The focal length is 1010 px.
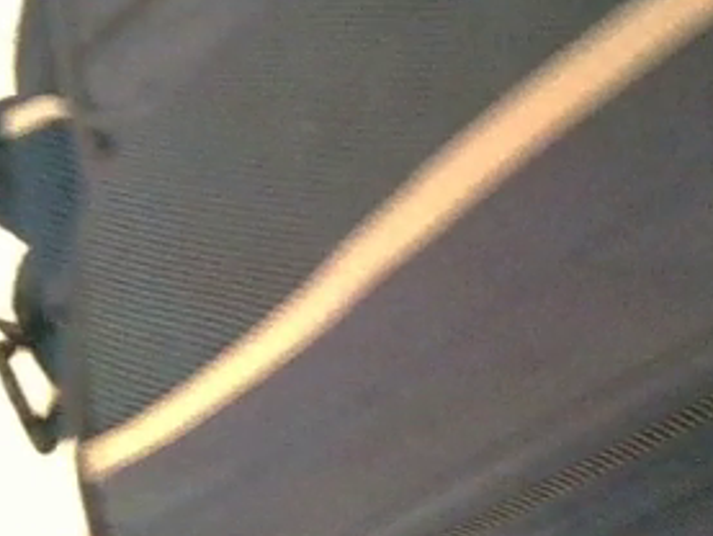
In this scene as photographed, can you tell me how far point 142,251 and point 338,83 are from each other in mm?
70

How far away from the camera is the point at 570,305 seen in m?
0.165

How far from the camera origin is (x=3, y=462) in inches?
17.91

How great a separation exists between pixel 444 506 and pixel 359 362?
0.033 meters

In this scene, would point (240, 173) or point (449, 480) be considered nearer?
point (449, 480)

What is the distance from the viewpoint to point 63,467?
1.406 ft

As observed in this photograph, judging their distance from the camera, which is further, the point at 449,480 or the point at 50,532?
the point at 50,532

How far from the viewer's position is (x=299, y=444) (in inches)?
7.81

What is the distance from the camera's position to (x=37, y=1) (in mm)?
368

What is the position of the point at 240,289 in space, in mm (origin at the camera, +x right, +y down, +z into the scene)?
(-26, 5, 228)

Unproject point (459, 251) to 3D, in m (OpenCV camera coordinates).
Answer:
(0.019, -0.003, 0.182)

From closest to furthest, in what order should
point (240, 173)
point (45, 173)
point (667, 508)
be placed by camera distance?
1. point (667, 508)
2. point (240, 173)
3. point (45, 173)

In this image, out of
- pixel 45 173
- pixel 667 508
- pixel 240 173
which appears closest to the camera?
pixel 667 508

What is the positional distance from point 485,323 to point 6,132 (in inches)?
11.03

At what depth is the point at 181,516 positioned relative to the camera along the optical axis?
0.213 m

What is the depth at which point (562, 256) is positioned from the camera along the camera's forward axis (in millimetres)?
168

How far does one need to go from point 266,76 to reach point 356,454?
0.097 meters

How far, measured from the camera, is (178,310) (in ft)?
0.788

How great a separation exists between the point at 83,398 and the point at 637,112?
15.7 centimetres

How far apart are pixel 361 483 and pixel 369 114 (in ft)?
0.259

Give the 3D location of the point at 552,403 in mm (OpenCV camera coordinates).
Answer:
(32, 22, 165)

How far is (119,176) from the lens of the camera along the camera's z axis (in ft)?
0.877

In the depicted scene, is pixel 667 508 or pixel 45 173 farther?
pixel 45 173
